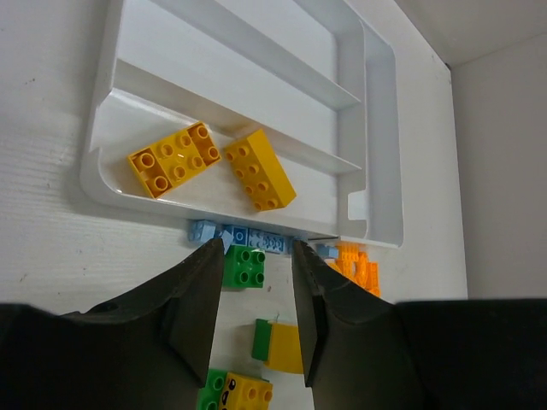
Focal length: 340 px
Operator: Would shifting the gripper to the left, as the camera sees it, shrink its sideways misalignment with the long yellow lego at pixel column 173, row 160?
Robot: yes
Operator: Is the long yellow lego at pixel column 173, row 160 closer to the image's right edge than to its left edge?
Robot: no
